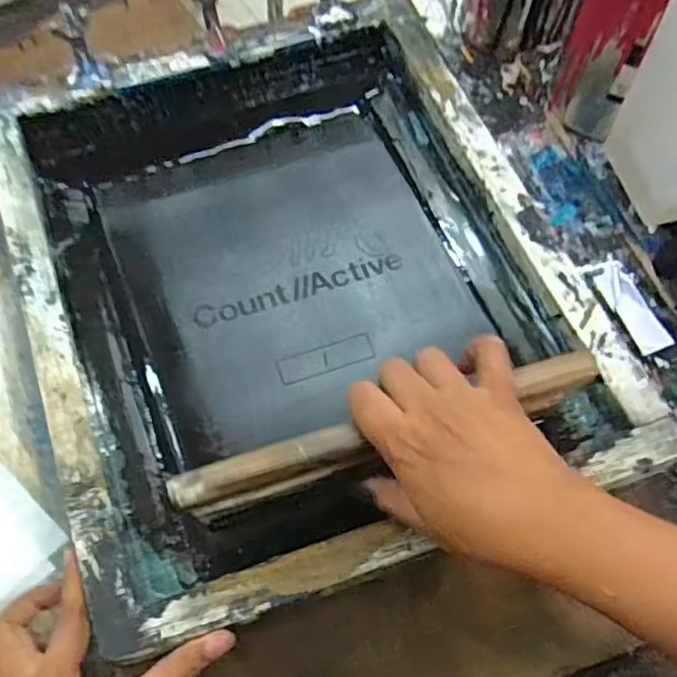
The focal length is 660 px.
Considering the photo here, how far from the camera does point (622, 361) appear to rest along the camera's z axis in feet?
1.562

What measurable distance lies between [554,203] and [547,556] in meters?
0.387

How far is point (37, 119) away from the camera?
619 millimetres

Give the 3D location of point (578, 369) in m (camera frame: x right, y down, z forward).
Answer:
(0.149, 0.021, 0.410)

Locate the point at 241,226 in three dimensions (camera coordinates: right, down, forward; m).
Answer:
(-0.084, -0.094, 0.585)

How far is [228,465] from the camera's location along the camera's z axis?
0.369 m

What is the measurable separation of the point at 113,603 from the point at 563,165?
1.750ft

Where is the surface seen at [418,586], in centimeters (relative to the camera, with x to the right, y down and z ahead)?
(7.1, 22.0, 55.6)

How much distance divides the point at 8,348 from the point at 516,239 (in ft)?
1.391

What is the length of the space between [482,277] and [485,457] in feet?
0.798

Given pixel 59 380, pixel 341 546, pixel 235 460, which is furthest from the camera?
pixel 59 380

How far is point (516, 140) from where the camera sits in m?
0.655

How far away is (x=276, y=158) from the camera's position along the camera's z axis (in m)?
0.628

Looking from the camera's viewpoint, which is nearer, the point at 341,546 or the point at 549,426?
the point at 341,546

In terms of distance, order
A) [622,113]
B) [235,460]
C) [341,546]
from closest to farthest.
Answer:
[235,460]
[341,546]
[622,113]

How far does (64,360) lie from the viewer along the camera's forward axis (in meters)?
0.483

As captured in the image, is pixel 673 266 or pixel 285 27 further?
pixel 285 27

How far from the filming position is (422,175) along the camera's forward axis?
614 mm

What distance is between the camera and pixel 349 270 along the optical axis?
0.559 metres

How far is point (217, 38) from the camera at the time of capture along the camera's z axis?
65.8 centimetres

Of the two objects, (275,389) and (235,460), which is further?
(275,389)

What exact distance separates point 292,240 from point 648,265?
0.988 ft

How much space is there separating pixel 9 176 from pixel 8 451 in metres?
0.237
